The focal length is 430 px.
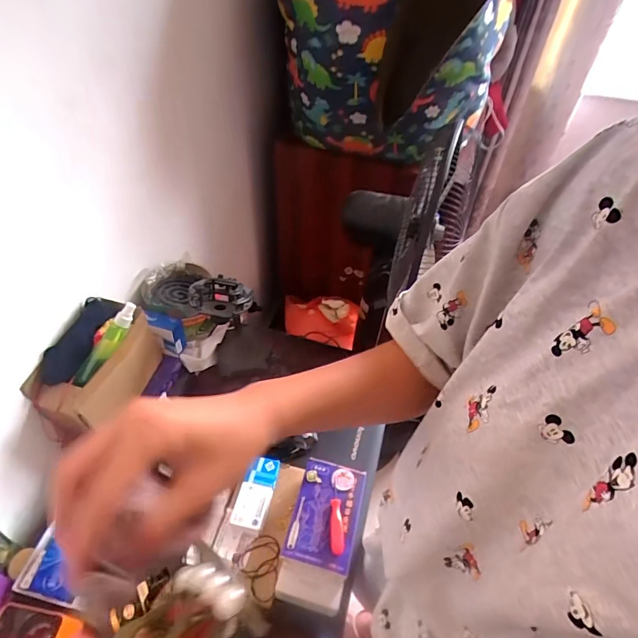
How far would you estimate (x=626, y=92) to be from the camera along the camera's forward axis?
1602 mm

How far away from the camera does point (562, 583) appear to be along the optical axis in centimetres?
21.0

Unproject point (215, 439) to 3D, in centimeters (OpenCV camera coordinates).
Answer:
(-6.2, 7.3, 26.0)

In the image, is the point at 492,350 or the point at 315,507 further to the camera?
the point at 315,507

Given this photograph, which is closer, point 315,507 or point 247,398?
point 247,398

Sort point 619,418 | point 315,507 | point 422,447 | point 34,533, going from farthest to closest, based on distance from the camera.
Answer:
point 34,533
point 315,507
point 422,447
point 619,418

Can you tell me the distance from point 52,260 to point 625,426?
1.206 metres

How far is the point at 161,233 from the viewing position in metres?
1.202

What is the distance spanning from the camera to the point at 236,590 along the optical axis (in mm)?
202

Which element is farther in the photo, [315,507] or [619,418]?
[315,507]

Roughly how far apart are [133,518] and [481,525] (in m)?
0.222

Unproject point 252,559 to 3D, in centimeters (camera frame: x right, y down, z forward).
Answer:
(-9.9, 35.7, 64.1)

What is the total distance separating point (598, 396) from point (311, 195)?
114.9cm

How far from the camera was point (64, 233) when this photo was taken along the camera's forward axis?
101.9 centimetres

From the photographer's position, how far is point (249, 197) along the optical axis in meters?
1.287

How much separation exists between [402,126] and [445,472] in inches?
35.58

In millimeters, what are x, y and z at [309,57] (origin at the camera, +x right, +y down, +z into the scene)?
(-23, -604, 999)

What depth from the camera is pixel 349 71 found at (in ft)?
3.125

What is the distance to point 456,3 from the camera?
2.584 ft

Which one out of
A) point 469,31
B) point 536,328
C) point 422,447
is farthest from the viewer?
point 469,31

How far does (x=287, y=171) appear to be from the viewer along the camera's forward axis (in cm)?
117.6

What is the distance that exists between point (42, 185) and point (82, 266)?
0.312 metres

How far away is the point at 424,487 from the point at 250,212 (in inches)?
44.90
